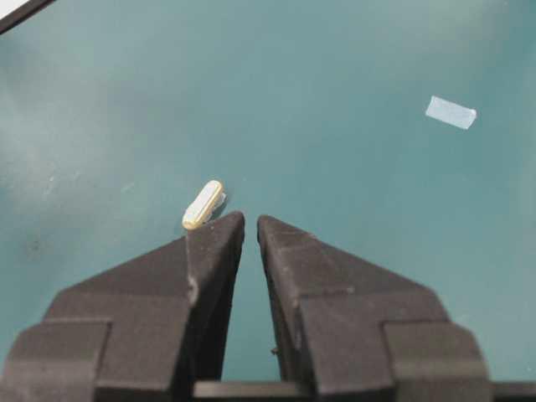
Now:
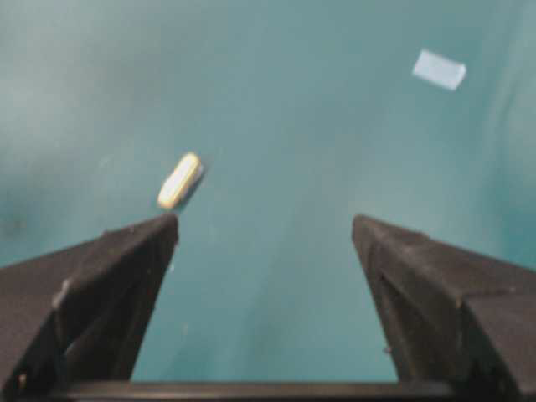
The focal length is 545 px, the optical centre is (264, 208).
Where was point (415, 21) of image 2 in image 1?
[423, 71]
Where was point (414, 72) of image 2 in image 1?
[426, 114]
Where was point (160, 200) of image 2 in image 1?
[184, 223]
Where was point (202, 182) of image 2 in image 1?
[225, 208]
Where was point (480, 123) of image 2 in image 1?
[496, 160]
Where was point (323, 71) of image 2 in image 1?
[339, 112]
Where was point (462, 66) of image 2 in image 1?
[473, 110]
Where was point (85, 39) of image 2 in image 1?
[110, 81]
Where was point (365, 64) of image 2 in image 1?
[379, 106]
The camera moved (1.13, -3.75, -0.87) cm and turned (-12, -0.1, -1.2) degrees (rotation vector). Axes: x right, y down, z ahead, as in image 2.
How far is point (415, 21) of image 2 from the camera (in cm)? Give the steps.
Same point in image 1: (423, 71)
Lens distortion: small
With the camera's turn undone = (423, 71) rotated by (12, 0.1, 1.2) degrees = (441, -55)
Shift in y = -55 - 21 = -76 px
Pixels from centre = -55 - 208 = -263 px
Depth = (focal length * move down - pixels from centre * move ahead) / shift = (545 * (-3.75) - (-263) * (-0.87)) / (-76) = (-2043.75 - 228.81) / (-76) = -2272.56 / (-76) = 29.9 cm
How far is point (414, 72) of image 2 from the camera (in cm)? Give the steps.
Same point in image 1: (426, 114)
Lens distortion: small
With the camera's turn undone = (426, 114) rotated by (12, 0.1, 1.2) degrees = (440, -6)
Shift in y = -6 - 72 = -78 px
Pixels from centre = -6 - 208 = -214 px
Depth = (focal length * move down - pixels from centre * move ahead) / shift = (545 * (-3.75) - (-214) * (-0.87)) / (-78) = (-2043.75 - 186.18) / (-78) = -2229.93 / (-78) = 28.6 cm
